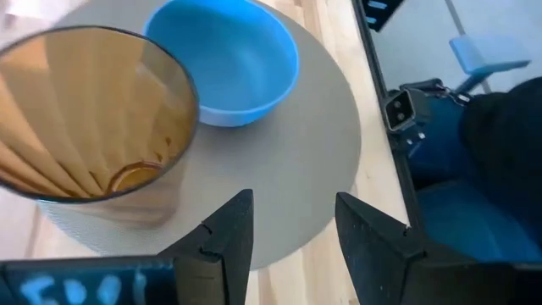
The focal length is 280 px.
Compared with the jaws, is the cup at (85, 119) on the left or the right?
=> For the cup at (85, 119), it's left.
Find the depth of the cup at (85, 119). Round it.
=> Estimated at 17 cm.
